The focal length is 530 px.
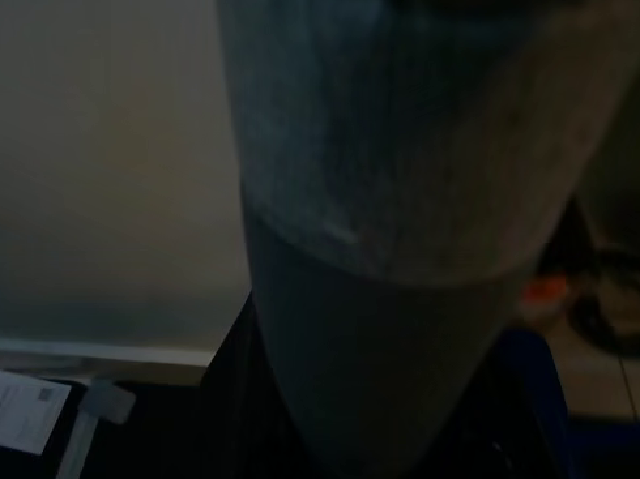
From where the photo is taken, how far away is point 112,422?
0.595 meters

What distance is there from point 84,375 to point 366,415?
63.6 centimetres

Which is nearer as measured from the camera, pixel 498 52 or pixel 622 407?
pixel 498 52

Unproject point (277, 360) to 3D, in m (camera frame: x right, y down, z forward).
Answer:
(-0.005, 0.014, 0.063)

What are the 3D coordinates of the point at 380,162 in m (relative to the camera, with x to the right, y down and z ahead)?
(0.006, -0.007, 0.049)

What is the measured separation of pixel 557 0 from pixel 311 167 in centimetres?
2.5

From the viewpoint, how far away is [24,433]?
591 millimetres

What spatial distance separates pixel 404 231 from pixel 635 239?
883 mm

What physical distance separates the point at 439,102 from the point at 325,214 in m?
0.015

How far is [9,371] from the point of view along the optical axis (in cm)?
62.4

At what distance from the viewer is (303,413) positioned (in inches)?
2.53

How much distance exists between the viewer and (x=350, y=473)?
6.9 cm

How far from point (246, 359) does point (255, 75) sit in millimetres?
35

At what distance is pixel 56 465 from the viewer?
575 mm

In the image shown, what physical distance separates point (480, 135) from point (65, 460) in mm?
652

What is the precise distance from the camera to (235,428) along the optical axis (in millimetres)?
60

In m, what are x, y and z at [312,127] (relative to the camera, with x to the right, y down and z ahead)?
(-0.001, -0.011, 0.050)

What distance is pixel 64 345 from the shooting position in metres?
0.571

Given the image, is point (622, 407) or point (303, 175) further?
point (622, 407)

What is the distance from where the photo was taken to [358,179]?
0.050 metres

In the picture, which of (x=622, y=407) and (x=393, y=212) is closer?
(x=393, y=212)
